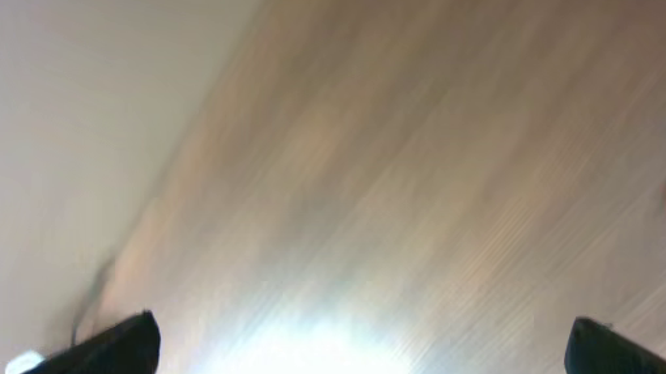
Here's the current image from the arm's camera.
Q1. The surface at (560, 66) is how far from the camera? In centimetres, please.
A1. 33.3

Q2. I'd like the distance from the camera to the surface at (424, 149). In centimetres, please.
A2. 38.8

Q3. Find the depth of the surface at (516, 38). In centimetres, please.
A3. 35.3

Q4. How far off is the surface at (45, 187) from whoever took this picture? In centimetres, please.
A4. 46.2

Q5. Please determine how far apart the surface at (111, 277) and the surface at (424, 149) are. In centimetres, please.
A5. 47.2

Q6. Measure how far the surface at (516, 38) and the surface at (45, 187) are from each other. In centimetres, please.
A6. 48.8

Q7. Which of these two is further from the camera: the surface at (325, 263), the surface at (631, 92)?
A7. surface at (325, 263)

